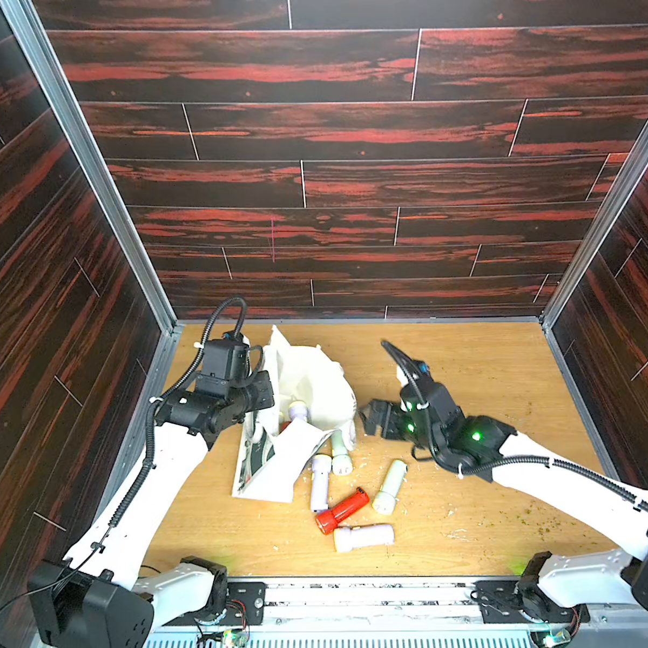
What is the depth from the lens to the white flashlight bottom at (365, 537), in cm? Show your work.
Opposite edges: (335, 540), (395, 534)
True size ≈ 12.3 cm
Apparent size = √((395 - 335)² + (540 - 534)²) = 60 px
Focal length ≈ 400 px
Distance = focal length × true size / apparent size = 400 × 12.3 / 60 = 82.0 cm
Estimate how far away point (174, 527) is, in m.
0.844
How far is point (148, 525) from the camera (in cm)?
43.9
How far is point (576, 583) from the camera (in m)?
0.569
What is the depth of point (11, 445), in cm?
67.9
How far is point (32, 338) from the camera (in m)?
0.710
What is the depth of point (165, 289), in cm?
116.2
